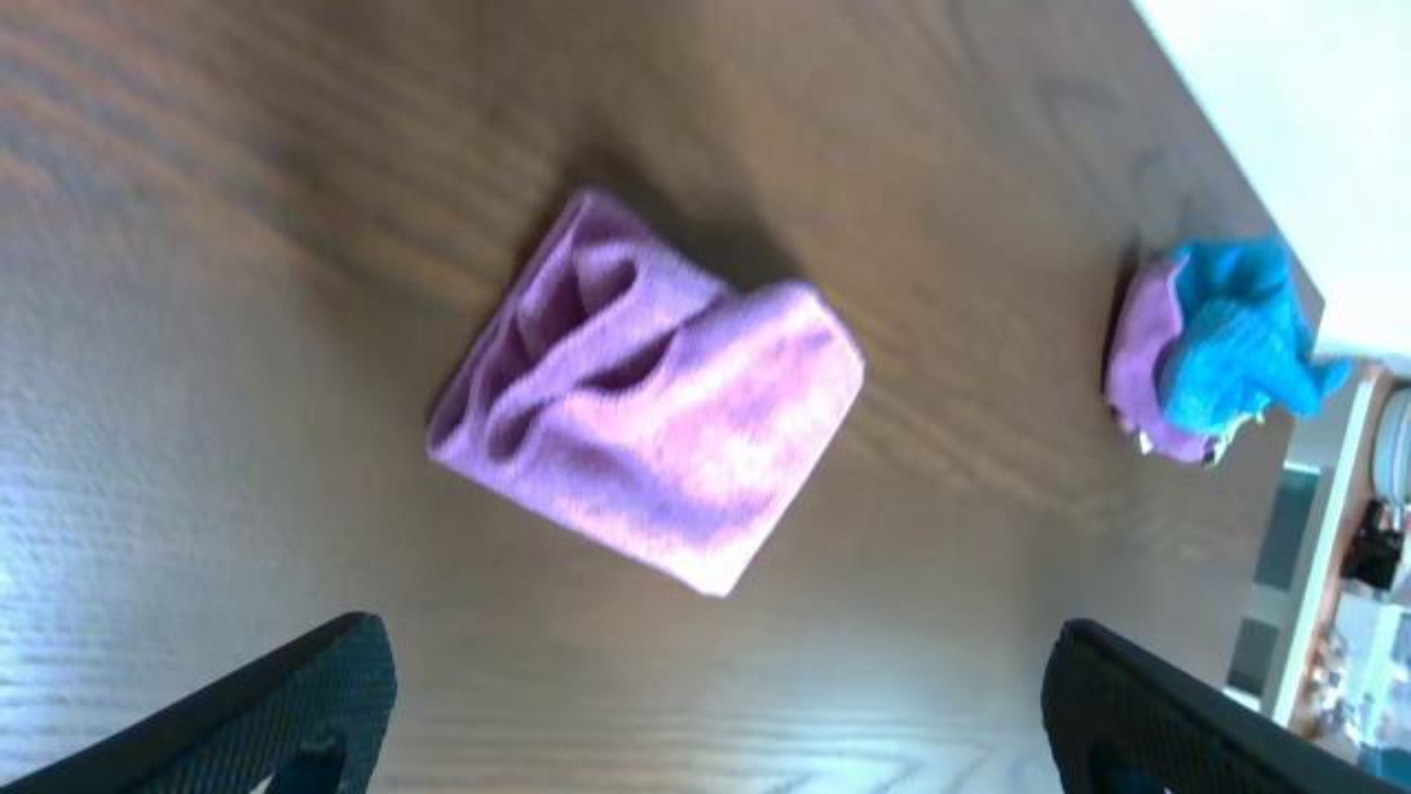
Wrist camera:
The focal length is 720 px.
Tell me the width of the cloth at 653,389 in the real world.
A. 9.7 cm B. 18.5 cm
A
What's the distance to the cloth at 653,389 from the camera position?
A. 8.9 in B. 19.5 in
A
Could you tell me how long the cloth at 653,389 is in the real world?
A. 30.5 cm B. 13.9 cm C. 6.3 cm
B
